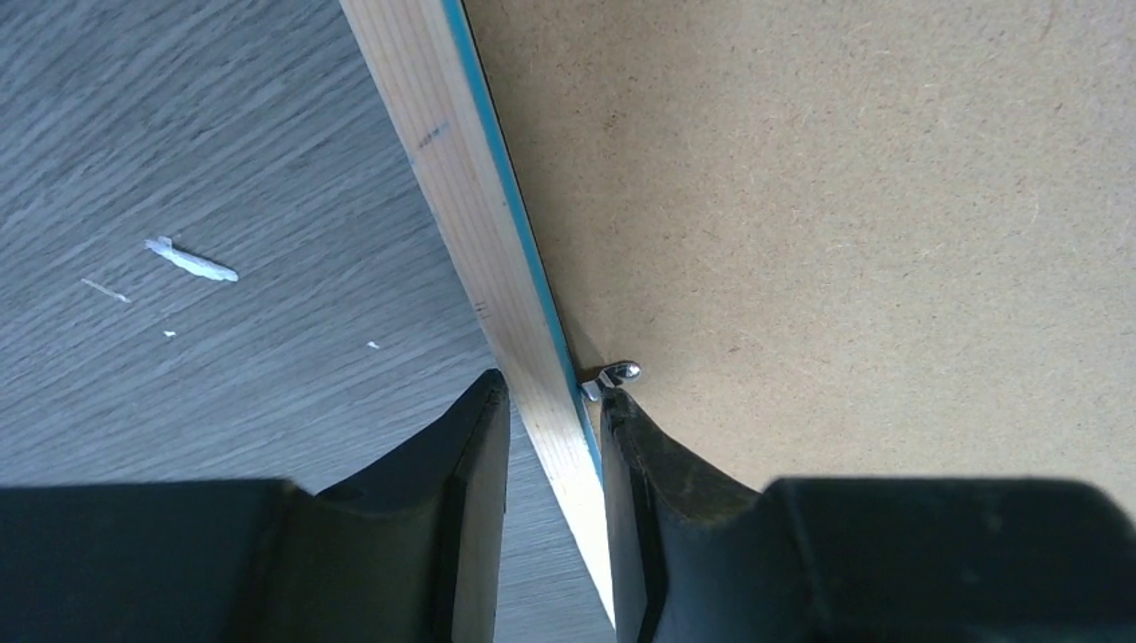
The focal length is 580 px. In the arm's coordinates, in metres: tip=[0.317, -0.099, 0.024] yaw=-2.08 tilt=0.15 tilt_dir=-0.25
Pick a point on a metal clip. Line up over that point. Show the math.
Metal clip: pixel (616, 373)
Spot straight below the gripper: (556, 381)
Error right in the image ≈ 0.016 m
Error up in the image ≈ -0.002 m
Image right, in the arm's axes = (cos(yaw), sin(yaw)) = (cos(-2.08), sin(-2.08)) = (-0.487, -0.873)
Image up, in the arm's axes = (-sin(yaw), cos(yaw)) = (0.873, -0.487)
Move = error right × image right + error up × image up = 0.016 × (-0.487, -0.873) + (-0.002) × (0.873, -0.487) = (-0.010, -0.013) m
New position = tip + move = (0.317, -0.099) + (-0.010, -0.013) = (0.307, -0.112) m
Distance to move = √((-0.010)² + (-0.013)²) = 0.016 m
Lined up before the move (within 0.02 m)? 0.016 < 0.02, so yes
